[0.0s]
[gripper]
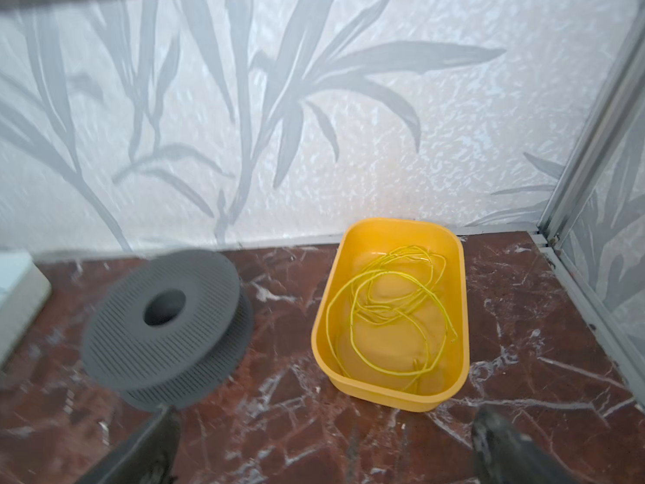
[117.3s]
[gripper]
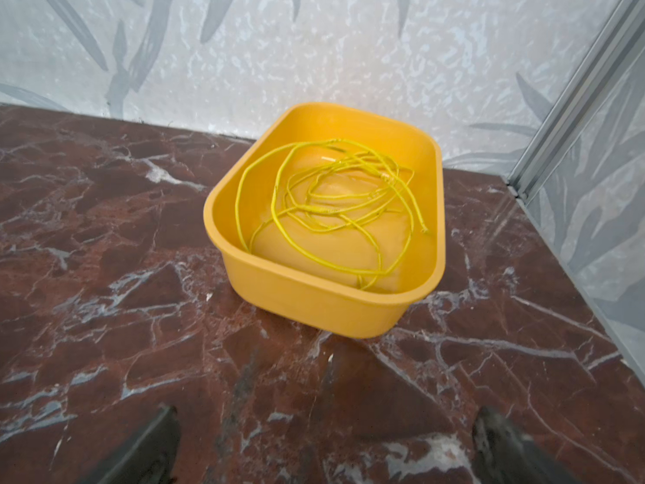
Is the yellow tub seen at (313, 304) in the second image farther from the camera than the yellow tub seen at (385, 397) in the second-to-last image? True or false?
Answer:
false
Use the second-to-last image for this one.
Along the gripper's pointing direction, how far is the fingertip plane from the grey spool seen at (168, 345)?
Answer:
20.2 cm
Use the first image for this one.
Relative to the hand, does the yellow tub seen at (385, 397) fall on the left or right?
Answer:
right
